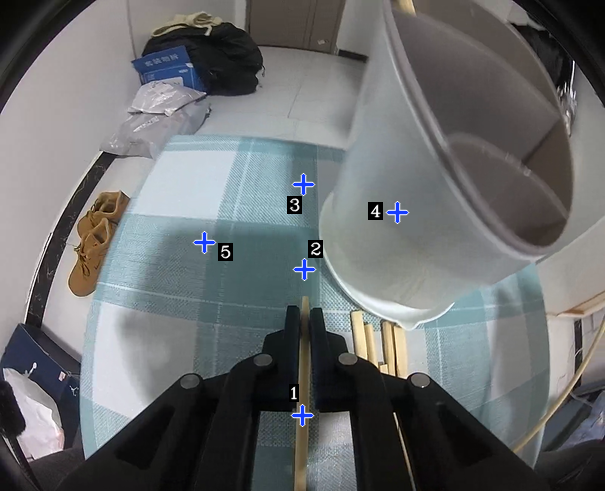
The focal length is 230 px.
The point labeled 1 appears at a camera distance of 9.9 cm.
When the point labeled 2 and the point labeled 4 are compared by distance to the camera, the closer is the point labeled 4.
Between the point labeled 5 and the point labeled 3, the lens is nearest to the point labeled 5.
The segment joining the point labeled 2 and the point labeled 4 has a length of 8.1 cm.
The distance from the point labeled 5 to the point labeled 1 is 11.9 cm.
